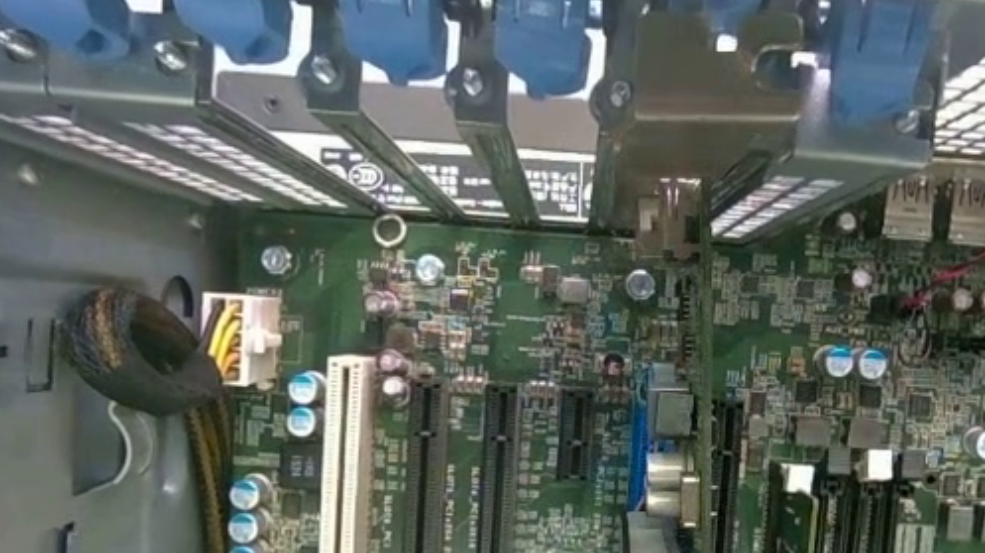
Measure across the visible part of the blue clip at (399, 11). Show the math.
True span ≈ 1.2 cm
Edges: (341, 17), (441, 8)
Span in pixels = sqrt((441 - 341)^2 + (17 - 8)^2) = 100 px
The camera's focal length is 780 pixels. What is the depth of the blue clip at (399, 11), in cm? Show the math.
Depth = focal length * true span / span in pixels = 780 * 1.2 / 100 = 9.4 cm
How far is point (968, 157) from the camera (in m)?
0.184
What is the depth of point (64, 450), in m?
0.157
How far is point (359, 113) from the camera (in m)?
0.110
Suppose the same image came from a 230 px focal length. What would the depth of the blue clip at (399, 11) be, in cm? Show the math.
Depth = focal length * true span / span in pixels = 230 * 1.2 / 100 = 2.8 cm
